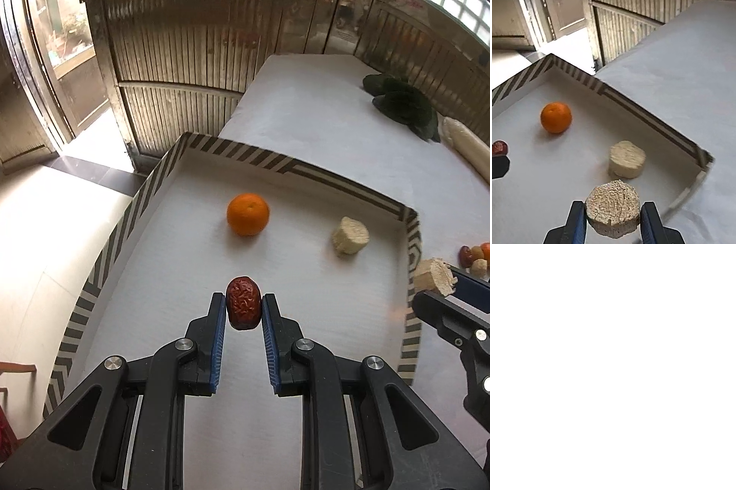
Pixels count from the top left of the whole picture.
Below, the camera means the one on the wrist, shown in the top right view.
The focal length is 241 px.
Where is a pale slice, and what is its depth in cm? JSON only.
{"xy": [613, 213], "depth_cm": 11.1}
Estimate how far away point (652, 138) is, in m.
0.211
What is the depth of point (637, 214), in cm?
11.0
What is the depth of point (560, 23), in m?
1.799
